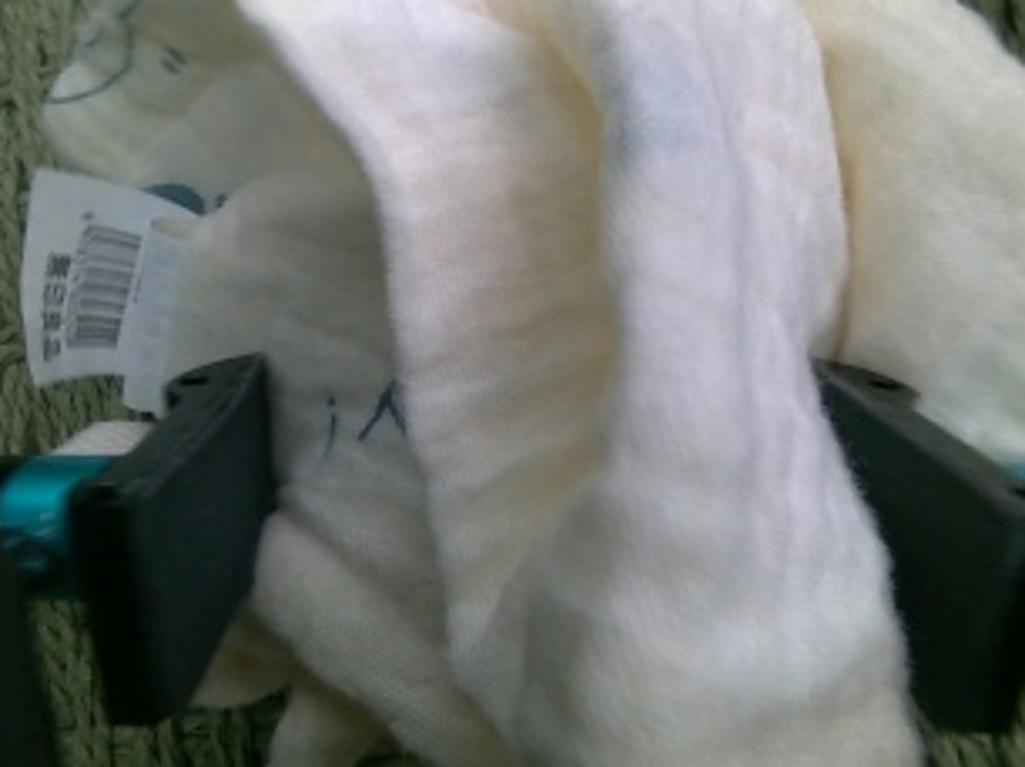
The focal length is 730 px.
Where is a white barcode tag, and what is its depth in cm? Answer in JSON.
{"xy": [88, 283], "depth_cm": 10.8}
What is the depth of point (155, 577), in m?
0.068
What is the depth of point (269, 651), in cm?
9.5
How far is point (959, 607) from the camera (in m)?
0.069
